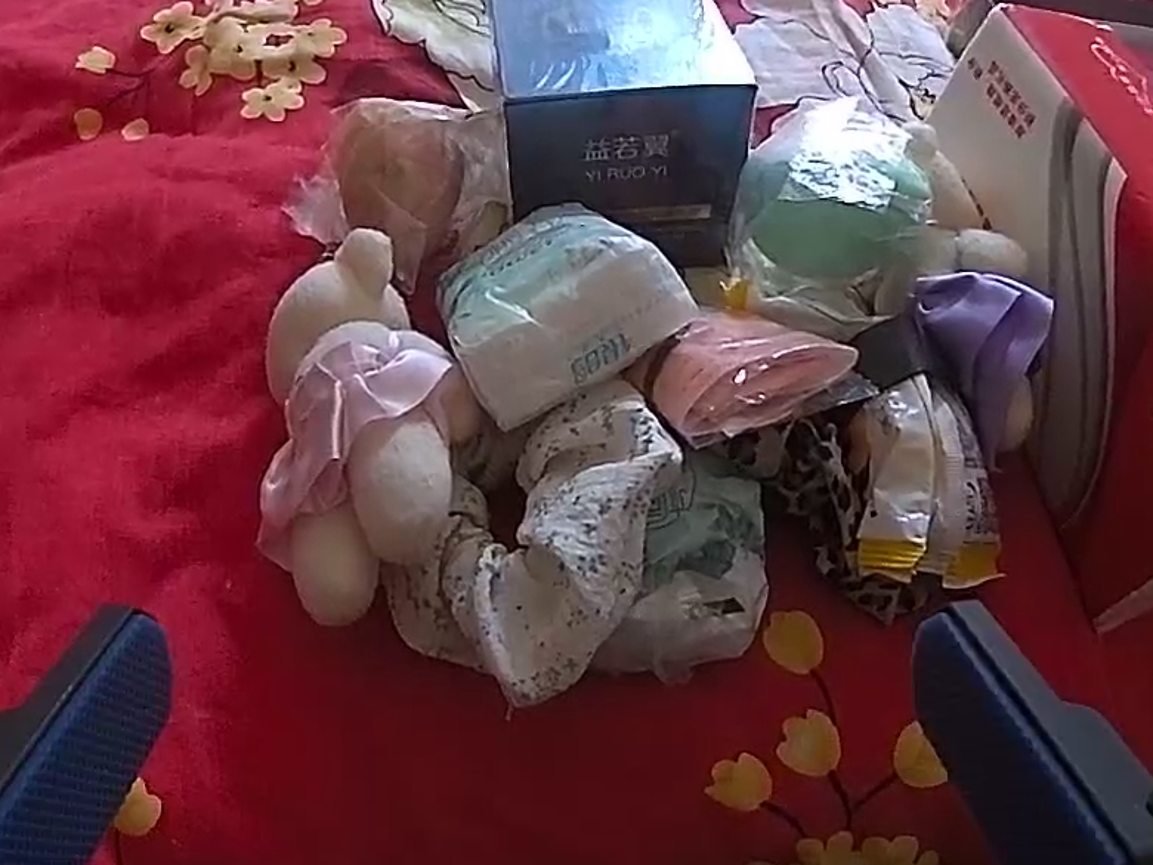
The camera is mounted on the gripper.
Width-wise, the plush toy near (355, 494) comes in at 4.4 centimetres.
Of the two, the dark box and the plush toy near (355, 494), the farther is the dark box.
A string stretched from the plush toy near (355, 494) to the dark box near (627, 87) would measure 13.7 centimetres.
